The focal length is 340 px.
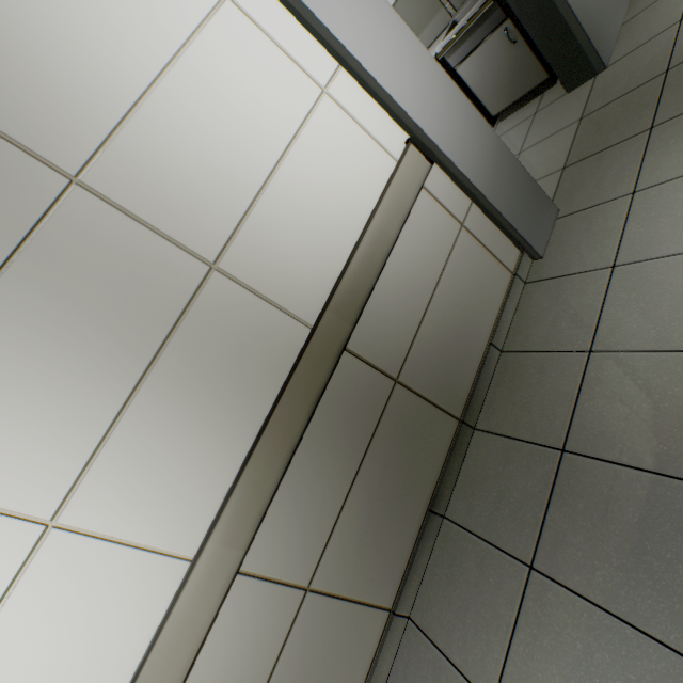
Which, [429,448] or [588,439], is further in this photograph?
[429,448]

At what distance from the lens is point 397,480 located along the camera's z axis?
171 centimetres

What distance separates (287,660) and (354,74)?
2.64 meters

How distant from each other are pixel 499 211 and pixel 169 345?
1.90 meters

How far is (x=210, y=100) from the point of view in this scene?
4.42 ft

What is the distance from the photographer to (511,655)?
1300 mm

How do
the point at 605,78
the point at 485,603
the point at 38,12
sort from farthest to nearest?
the point at 605,78 > the point at 485,603 > the point at 38,12

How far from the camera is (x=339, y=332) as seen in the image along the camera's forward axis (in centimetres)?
153

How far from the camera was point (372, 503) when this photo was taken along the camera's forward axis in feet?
5.39

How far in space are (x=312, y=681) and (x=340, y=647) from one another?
0.17 m

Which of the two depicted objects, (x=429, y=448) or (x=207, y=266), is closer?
(x=207, y=266)

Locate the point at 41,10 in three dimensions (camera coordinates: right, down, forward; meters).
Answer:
(-0.98, -1.08, 1.11)

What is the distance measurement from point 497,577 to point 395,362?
1030 mm

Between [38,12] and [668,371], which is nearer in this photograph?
[38,12]

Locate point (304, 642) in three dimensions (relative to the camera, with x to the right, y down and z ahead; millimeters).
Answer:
(-158, 1293, 1465)

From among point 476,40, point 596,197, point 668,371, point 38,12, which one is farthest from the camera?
point 476,40

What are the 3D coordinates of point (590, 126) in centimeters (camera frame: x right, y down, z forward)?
(179, -154, 245)

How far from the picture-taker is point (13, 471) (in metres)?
1.05

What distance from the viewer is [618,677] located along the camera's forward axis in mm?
1063

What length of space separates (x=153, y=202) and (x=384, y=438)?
1.40 meters

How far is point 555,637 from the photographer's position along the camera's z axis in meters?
1.23

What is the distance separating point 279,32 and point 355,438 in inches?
72.4

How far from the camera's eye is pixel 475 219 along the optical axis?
203cm
